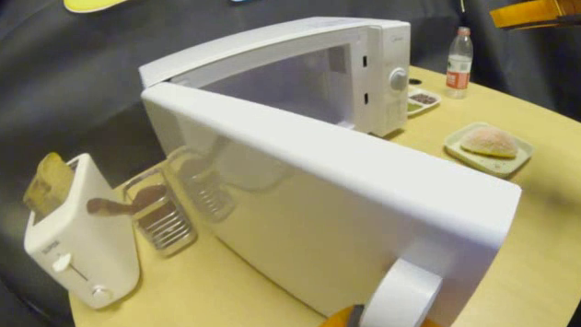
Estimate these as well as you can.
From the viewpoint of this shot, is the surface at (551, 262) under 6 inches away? no
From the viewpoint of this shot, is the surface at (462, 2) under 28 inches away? no
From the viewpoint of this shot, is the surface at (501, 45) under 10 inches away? no
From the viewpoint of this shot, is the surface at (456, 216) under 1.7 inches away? no
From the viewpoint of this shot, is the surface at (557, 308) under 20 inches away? yes
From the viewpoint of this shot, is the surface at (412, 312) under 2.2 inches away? no
